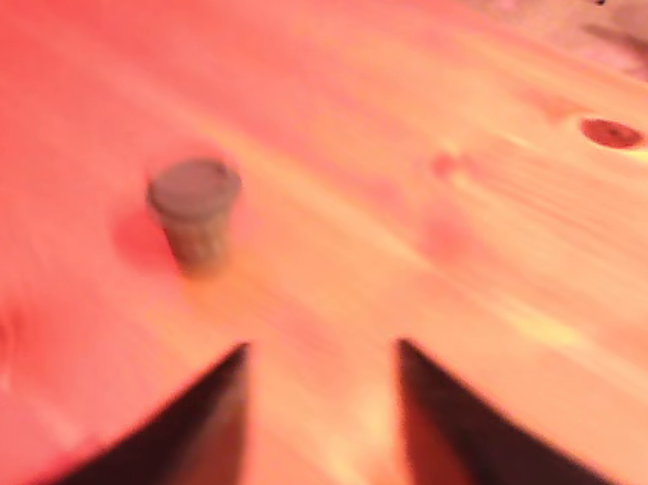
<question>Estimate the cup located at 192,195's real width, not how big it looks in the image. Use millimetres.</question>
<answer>~30 millimeters</answer>
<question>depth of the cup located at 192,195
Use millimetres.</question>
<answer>~242 millimeters</answer>
